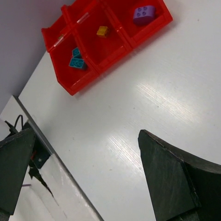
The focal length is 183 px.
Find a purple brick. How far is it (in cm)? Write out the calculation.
Position in the image: (144, 14)
Opposite edges: (133, 15), (155, 15)
Size in the image = 155 - 133 = 22 px
Actual size ≈ 5.9 cm
Distance from the camera = focal length × actual size / size in the image = 183 × 5.9 / 22 = 49.1 cm
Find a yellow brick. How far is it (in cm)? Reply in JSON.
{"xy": [102, 31], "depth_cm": 59.0}
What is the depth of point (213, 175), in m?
0.058
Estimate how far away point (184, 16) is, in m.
0.469
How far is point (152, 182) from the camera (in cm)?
11.5
